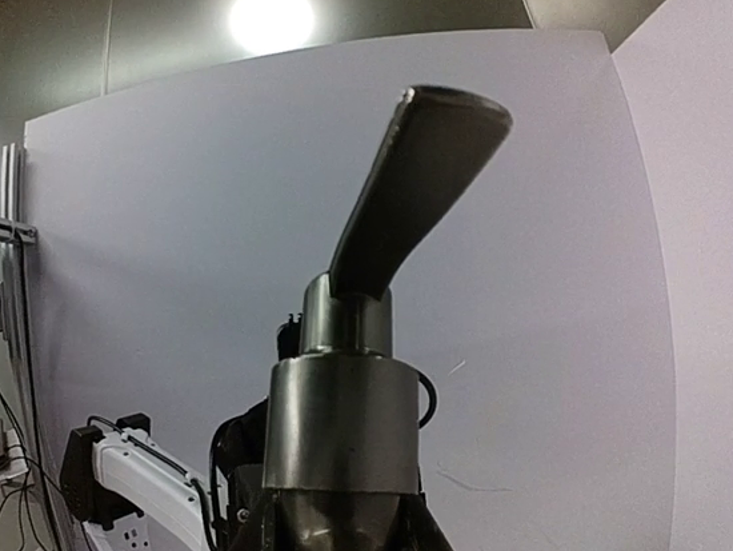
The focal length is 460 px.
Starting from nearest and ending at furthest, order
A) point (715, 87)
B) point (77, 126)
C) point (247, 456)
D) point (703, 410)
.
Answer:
point (247, 456) → point (715, 87) → point (703, 410) → point (77, 126)

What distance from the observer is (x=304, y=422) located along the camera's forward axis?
0.250 feet

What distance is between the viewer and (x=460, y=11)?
1.03 metres

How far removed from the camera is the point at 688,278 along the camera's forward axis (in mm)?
587

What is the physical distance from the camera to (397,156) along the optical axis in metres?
0.07

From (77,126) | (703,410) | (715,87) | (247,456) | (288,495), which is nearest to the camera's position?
(288,495)

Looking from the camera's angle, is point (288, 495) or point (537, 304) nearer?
point (288, 495)

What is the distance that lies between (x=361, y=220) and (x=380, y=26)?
44.15 inches

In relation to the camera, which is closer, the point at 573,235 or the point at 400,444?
the point at 400,444

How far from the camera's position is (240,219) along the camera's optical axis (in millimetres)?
635

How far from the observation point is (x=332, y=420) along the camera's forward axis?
75 millimetres

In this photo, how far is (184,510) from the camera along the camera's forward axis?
32.2 cm

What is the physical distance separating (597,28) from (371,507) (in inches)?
40.17

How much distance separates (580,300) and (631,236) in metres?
0.14

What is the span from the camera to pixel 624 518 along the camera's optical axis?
2.023 feet

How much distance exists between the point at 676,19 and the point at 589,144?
9.76 inches

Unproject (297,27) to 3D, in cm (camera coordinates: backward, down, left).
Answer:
(-101.6, -61.4, 16.2)

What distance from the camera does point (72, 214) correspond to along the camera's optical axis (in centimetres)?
63.1

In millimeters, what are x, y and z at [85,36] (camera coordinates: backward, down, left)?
(-1003, -677, 778)

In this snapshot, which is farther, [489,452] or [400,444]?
[489,452]

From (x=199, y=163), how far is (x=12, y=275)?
0.37m

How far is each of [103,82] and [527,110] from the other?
40.37 inches

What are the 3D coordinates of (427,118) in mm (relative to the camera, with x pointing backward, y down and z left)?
(-63, -22, -9)
